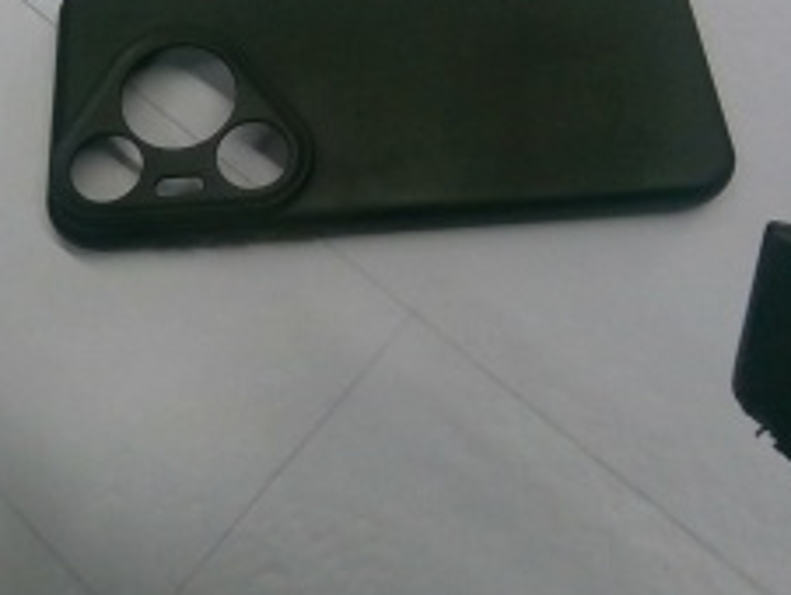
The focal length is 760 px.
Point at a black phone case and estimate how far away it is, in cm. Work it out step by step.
Pixel: (477, 82)
Opposite edges: (53, 117), (705, 65)
Span in the image = sqrt((705 - 53)^2 + (117 - 65)^2) = 654 px
Physical span: about 16.4 cm
Depth = focal length * physical span / span in the image = 760 * 16.4 / 654 = 19.1 cm
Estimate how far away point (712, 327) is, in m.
0.172
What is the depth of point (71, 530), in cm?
16.5
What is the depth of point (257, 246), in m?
0.186
